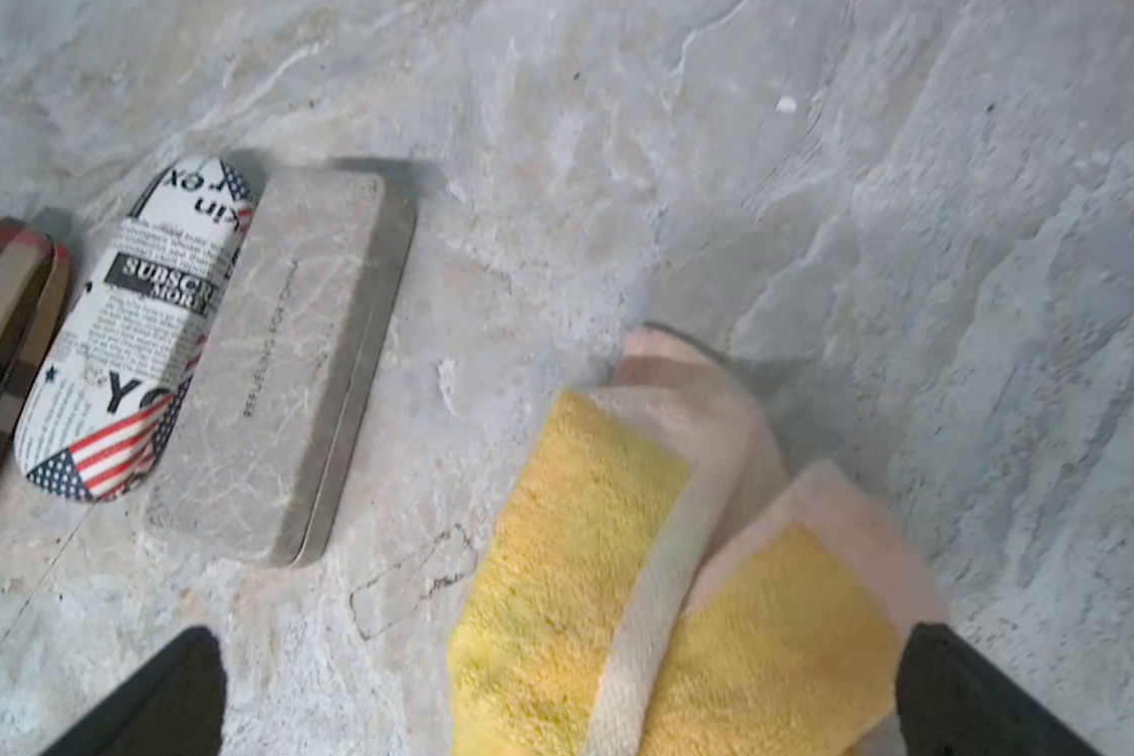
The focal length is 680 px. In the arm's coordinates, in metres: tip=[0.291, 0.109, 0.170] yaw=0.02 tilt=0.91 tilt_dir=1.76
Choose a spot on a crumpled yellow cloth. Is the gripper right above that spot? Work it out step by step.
Crumpled yellow cloth: pixel (747, 680)
Spot straight below the gripper: (646, 649)
Gap right in the image ~ 0.024 m
Gap up in the image ~ -0.006 m
Image right, in the arm's axes = (cos(yaw), sin(yaw)) = (cos(0.02), sin(0.02)) = (1.000, 0.020)
Image up, in the arm's axes = (-sin(yaw), cos(yaw)) = (-0.020, 1.000)
Move = gap right * image right + gap up * image up = 0.024 * (1.000, 0.020) + (-0.006) * (-0.020, 1.000) = (0.024, -0.006) m
Goal = tip + move = (0.291, 0.109) + (0.024, -0.006) = (0.315, 0.103) m
Distance to move = sqrt(0.024**2 + (-0.006)**2) = 0.025 m
Lined up (within 0.02 m)? 0.025 >= 0.02, so no
